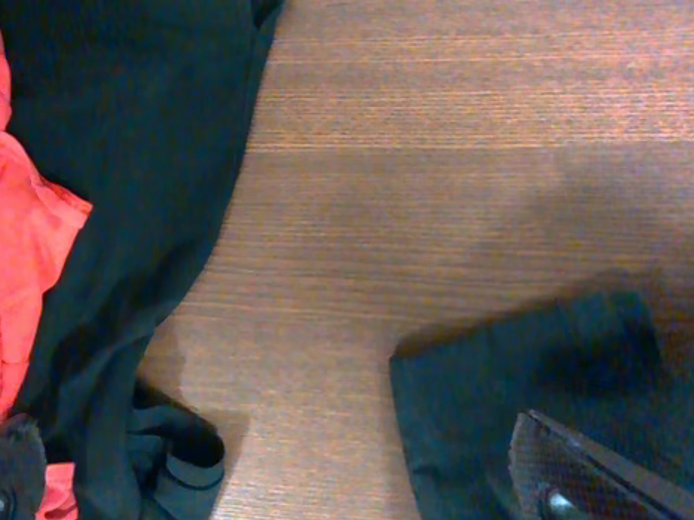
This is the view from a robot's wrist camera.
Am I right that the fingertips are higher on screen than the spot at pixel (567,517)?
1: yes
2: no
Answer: 1
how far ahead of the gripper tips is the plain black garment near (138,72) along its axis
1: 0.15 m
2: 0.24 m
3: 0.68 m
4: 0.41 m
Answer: 2
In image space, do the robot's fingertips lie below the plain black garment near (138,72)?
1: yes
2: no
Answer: 1
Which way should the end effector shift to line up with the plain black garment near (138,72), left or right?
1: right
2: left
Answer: 2
